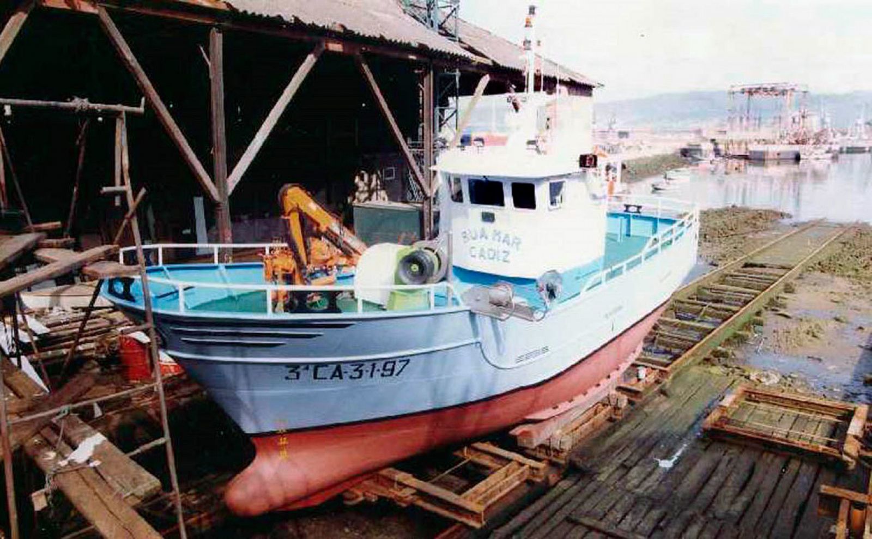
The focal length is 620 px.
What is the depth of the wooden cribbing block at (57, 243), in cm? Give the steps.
Edge pixels: (39, 243), (76, 243)
Actual size ≈ 38.7 cm
Size in pixels = 76 − 39 = 37 px
Depth = focal length × actual size / size in pixels = 620 × 38.7 / 37 = 648.5 cm
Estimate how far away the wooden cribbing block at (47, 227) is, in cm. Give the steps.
Edge pixels: (28, 228), (62, 225)
Actual size ≈ 39.8 cm
Size in pixels = √((62 − 28)² + (228 − 225)²) = 34 px
Depth = focal length × actual size / size in pixels = 620 × 39.8 / 34 = 725.8 cm
